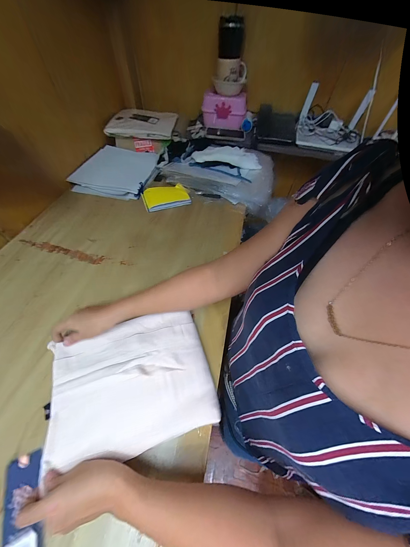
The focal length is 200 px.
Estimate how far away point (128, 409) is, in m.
0.314
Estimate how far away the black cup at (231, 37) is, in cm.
65.8
